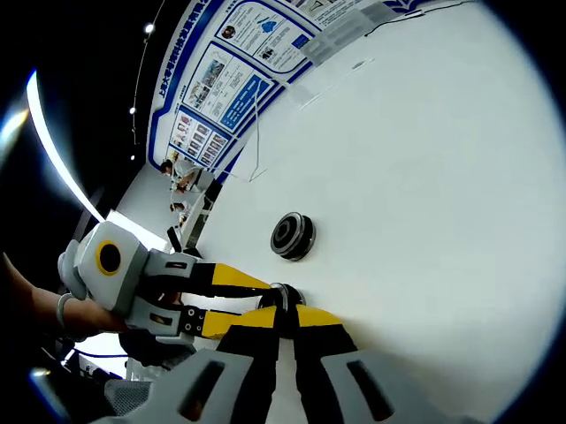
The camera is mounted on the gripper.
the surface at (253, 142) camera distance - 72.9 centimeters
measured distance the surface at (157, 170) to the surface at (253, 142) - 437.6 centimeters
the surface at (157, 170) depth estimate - 374.6 centimeters
